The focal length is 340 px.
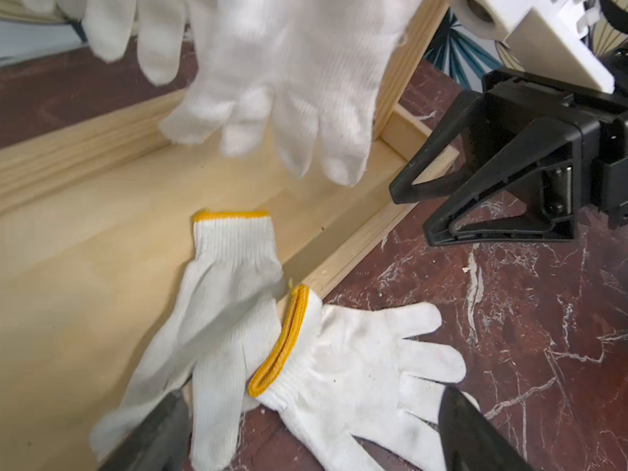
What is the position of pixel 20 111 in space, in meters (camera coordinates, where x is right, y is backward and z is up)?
(-0.302, -0.342, 0.120)

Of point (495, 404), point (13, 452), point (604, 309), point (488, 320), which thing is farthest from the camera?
point (604, 309)

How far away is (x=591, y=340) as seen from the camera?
391 millimetres

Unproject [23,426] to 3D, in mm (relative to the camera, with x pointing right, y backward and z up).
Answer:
(-180, -221, -110)

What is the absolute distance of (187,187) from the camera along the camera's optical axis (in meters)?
0.340

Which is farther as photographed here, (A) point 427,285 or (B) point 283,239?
(A) point 427,285

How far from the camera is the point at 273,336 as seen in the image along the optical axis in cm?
24.0

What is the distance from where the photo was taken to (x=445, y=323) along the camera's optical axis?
351 mm

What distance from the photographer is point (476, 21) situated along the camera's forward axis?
0.166 m

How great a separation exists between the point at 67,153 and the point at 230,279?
16.9 cm

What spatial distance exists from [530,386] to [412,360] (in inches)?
4.94

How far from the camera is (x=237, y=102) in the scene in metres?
0.179

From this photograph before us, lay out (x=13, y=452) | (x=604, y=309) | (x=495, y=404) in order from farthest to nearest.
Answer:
(x=604, y=309) → (x=495, y=404) → (x=13, y=452)

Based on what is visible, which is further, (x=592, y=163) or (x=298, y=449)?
(x=298, y=449)

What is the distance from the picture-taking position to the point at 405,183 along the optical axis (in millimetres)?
224

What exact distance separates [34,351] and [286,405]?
17.8 cm

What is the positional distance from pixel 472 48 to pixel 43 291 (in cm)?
73.6

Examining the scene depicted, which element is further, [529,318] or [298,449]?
[529,318]

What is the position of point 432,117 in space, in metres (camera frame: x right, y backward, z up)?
(0.192, -0.542, 0.179)

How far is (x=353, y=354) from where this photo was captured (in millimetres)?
295

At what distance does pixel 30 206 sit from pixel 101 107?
140mm

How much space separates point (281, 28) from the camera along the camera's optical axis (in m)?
0.153

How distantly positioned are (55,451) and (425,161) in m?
0.285
